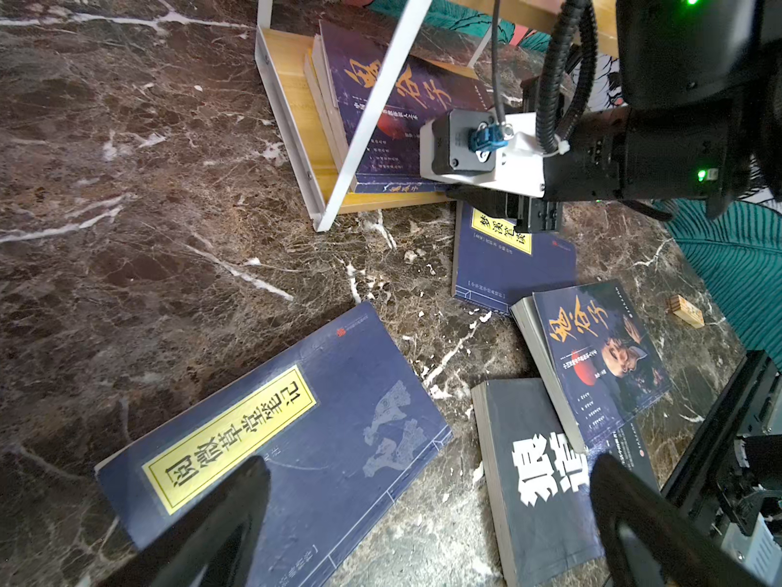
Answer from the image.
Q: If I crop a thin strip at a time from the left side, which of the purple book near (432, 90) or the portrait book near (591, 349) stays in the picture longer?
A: The portrait book
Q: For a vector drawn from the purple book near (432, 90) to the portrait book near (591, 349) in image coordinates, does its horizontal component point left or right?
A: Right
